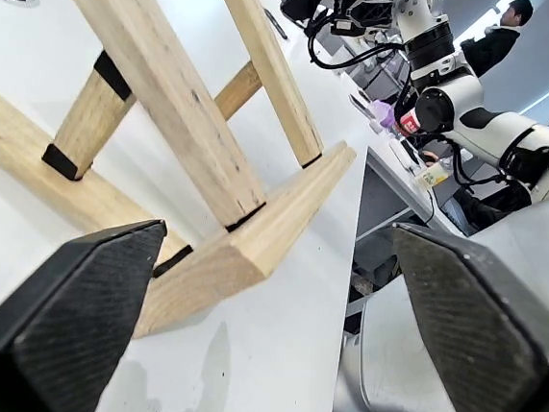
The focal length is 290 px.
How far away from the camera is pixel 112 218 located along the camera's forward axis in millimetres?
211

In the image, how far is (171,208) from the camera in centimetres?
25.6

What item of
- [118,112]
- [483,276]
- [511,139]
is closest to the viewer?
[483,276]

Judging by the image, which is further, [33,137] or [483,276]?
[33,137]

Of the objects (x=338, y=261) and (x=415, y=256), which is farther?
(x=338, y=261)

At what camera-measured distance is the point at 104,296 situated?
0.07 metres

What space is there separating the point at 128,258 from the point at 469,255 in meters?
0.08

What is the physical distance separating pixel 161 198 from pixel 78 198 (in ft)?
0.20

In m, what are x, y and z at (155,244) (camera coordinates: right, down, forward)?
(-0.039, 0.013, 0.097)

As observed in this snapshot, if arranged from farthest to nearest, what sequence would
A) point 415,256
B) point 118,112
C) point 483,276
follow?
point 118,112
point 415,256
point 483,276

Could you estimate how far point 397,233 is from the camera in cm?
9.4

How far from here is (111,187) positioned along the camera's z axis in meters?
0.22

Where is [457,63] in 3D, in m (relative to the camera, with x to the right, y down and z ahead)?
(0.235, -0.182, 0.372)

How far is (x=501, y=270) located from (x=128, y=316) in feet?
0.30

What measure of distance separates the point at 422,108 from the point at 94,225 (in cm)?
40.4

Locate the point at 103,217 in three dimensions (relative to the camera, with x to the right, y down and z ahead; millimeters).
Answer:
(-119, 8, 207)

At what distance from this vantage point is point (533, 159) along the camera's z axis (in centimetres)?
32.0

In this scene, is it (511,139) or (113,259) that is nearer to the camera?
(113,259)

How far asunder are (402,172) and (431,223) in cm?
19.1

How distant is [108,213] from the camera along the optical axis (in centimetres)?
21.1

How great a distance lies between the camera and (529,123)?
32.8cm

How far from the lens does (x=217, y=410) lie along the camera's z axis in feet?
0.62

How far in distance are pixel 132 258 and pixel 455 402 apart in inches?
3.49
